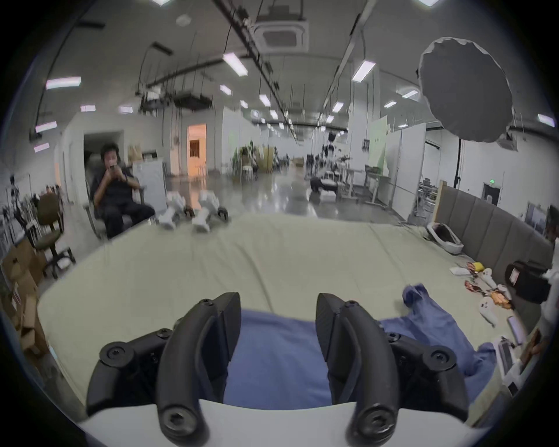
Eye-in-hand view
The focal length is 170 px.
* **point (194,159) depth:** 20.7 feet
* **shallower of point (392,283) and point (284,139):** Point (392,283)
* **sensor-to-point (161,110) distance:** 15.6 feet
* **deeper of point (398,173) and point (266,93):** Point (266,93)
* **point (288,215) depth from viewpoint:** 3.4 feet
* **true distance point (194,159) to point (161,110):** 9.4 feet
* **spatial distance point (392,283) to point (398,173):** 11.0 feet
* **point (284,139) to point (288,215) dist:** 21.4 feet
